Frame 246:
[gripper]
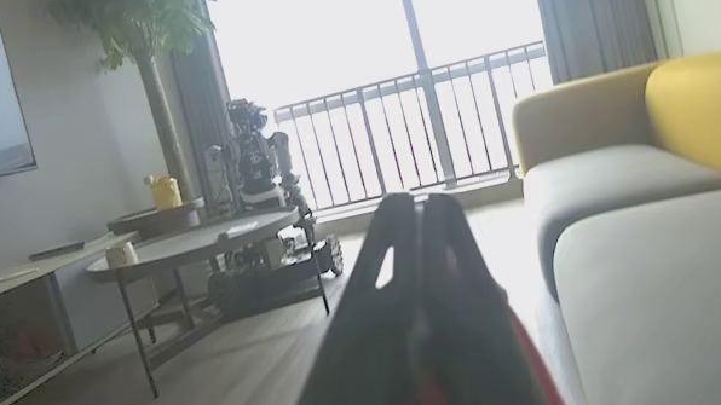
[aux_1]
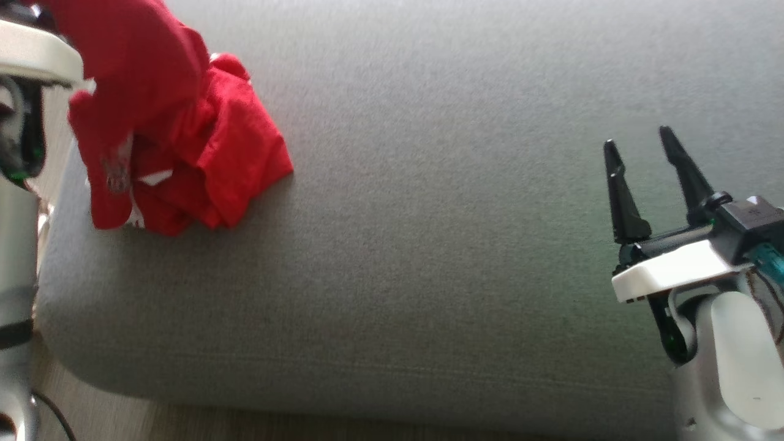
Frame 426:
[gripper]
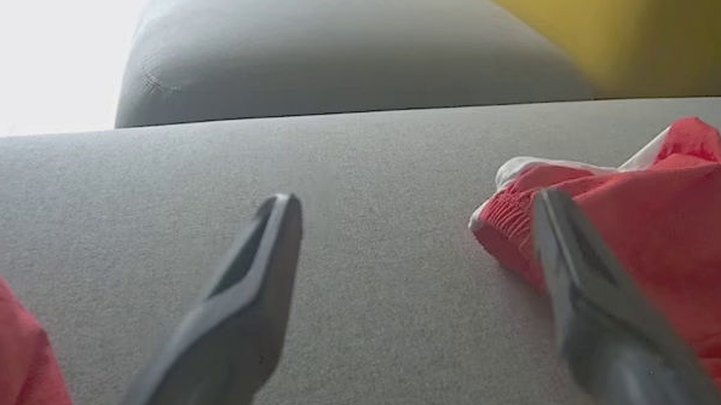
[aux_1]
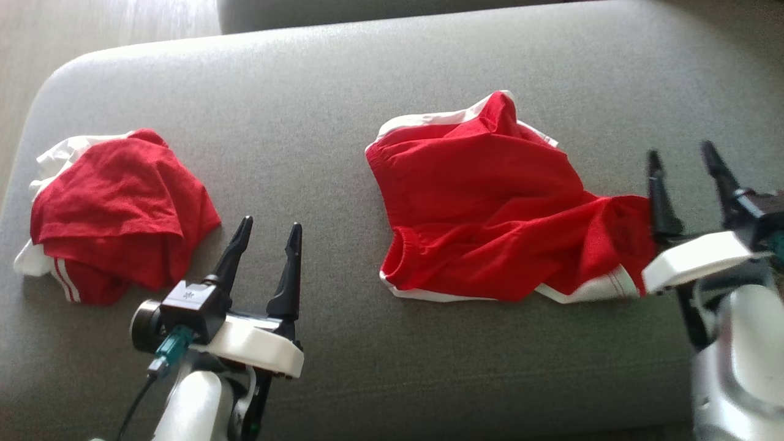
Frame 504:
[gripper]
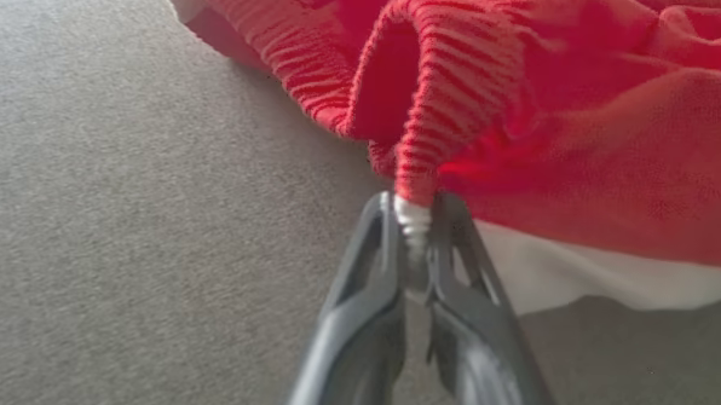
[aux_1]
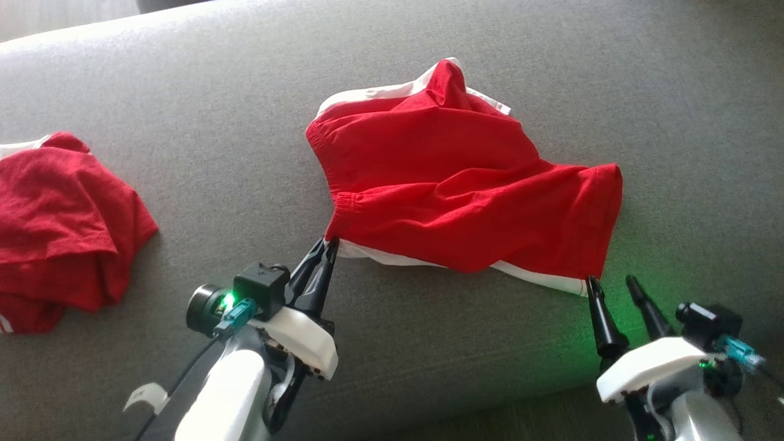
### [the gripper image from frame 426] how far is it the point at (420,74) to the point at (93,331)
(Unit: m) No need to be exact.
0.5 m

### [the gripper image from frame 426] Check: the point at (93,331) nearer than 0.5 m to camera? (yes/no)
yes

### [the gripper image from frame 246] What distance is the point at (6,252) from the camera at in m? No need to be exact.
2.5 m

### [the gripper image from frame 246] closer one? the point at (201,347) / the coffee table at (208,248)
the coffee table at (208,248)

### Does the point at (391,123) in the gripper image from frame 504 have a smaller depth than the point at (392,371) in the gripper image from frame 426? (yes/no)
yes

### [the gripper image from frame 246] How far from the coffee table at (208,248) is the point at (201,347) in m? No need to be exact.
0.6 m

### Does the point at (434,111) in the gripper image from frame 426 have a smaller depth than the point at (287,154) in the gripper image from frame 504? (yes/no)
no

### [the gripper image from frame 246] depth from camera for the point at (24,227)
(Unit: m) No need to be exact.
2.6 m

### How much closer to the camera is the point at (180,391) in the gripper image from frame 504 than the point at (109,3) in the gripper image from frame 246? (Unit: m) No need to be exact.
3.0 m

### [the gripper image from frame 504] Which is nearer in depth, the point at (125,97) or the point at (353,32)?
the point at (353,32)

